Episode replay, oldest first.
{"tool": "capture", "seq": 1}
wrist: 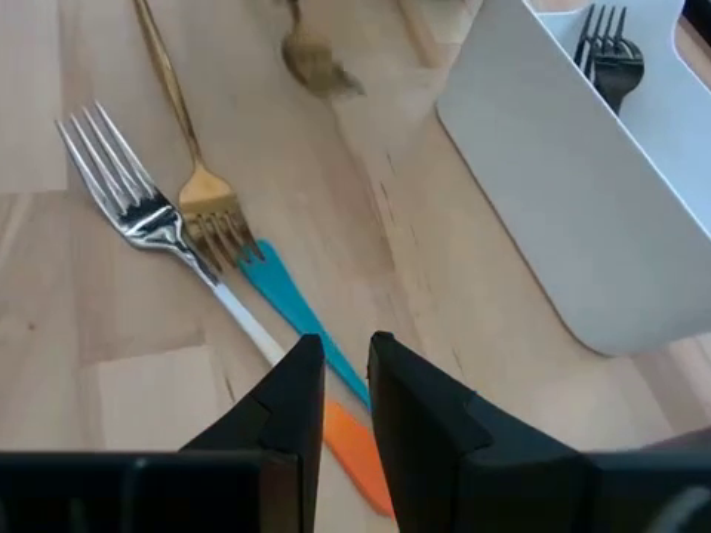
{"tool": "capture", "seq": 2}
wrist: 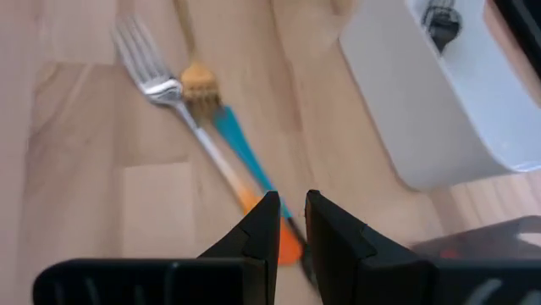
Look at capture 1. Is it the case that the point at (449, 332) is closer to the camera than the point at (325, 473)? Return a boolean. false
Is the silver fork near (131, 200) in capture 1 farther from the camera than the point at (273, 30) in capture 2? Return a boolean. false
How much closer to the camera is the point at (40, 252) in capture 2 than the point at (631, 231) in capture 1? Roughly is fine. 2in
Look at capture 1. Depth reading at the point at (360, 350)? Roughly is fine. about 8in
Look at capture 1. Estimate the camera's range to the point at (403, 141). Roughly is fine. about 11in
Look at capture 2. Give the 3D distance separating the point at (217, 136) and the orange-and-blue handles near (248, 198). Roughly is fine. about 2in
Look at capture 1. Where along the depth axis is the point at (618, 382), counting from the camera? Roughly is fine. about 10in
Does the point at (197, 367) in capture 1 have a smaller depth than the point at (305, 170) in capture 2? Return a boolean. true
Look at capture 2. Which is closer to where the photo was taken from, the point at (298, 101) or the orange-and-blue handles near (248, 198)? the orange-and-blue handles near (248, 198)
